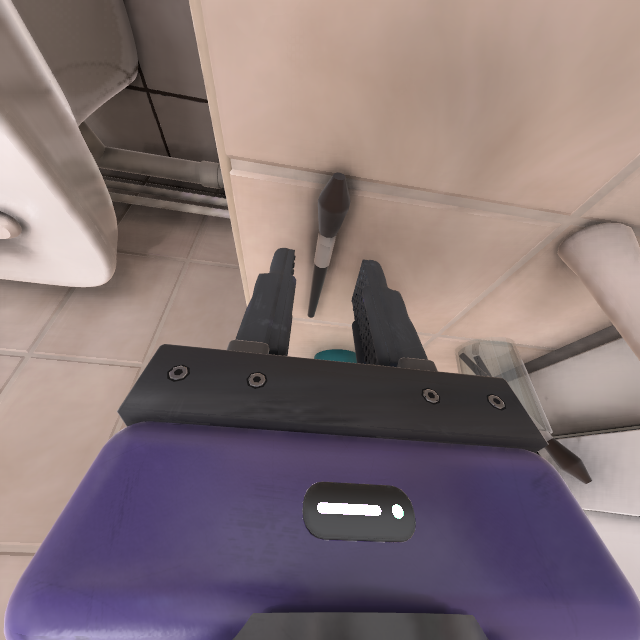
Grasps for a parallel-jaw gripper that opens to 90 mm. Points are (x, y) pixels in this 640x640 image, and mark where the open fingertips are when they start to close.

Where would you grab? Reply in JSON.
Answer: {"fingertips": [[297, 260], [341, 267]]}

